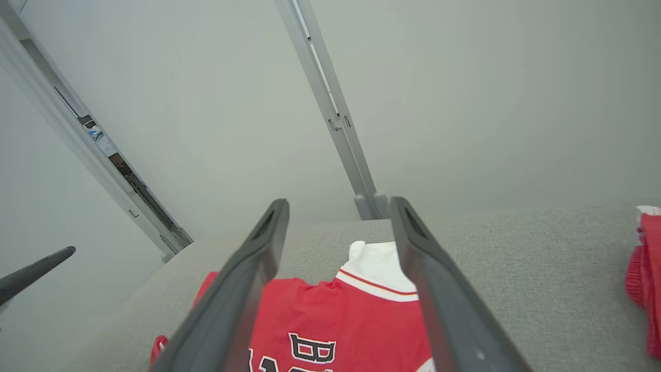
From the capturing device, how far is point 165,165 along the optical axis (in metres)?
1.091

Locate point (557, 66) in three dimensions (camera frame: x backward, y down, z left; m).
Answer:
(-0.493, -0.238, -0.456)

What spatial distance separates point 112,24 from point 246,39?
0.518 meters

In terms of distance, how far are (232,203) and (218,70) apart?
53.5 centimetres

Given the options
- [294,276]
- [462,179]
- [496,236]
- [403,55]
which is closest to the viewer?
[496,236]

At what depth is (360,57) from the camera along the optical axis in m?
0.614

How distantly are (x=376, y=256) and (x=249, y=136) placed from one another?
65.4 centimetres

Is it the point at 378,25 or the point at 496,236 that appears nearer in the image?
the point at 496,236

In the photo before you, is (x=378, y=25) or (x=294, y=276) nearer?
(x=294, y=276)

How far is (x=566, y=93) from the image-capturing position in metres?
0.511

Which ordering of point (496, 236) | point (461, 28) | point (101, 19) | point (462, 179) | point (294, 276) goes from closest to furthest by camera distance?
point (496, 236) → point (294, 276) → point (461, 28) → point (462, 179) → point (101, 19)

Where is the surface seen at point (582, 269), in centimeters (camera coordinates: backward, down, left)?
(-26.5, 9.1, -27.3)

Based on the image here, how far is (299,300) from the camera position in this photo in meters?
0.351

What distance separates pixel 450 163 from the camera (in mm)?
678

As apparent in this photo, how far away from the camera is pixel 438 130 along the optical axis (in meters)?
0.643

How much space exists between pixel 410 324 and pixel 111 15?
46.15 inches

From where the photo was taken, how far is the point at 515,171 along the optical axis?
631 millimetres

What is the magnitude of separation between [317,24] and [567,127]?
0.613m

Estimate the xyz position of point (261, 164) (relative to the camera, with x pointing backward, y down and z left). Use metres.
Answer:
(-0.915, -0.074, 0.249)

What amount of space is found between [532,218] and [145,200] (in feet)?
4.274

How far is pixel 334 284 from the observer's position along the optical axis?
355 millimetres

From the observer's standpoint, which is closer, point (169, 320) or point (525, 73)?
point (169, 320)

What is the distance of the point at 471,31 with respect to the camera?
51.4 cm
